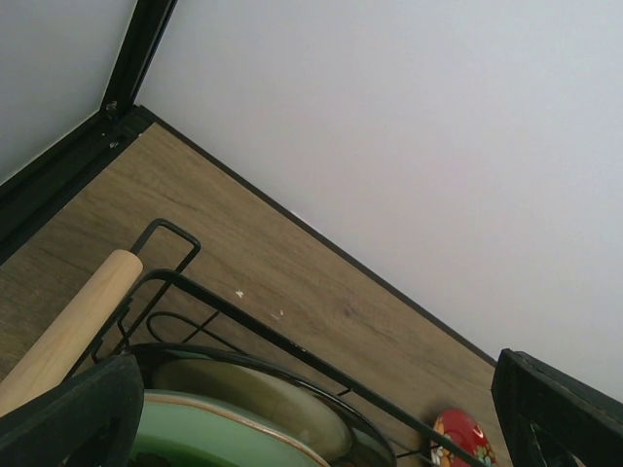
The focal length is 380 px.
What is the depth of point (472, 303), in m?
0.695
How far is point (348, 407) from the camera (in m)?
0.241
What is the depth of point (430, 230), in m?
0.601
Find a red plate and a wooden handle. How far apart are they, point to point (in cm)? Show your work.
Red plate: pixel (453, 423), depth ≈ 57.8 cm
Wooden handle: pixel (56, 350), depth ≈ 16.3 cm
Offset in the image plane ≈ 40.0 cm
Depth offset = 57.8 - 16.3 = 41.5 cm
Straight-line distance = sqrt(offset in the image plane^2 + depth offset^2) = sqrt(40.0^2 + 41.5^2) = 57.6 cm
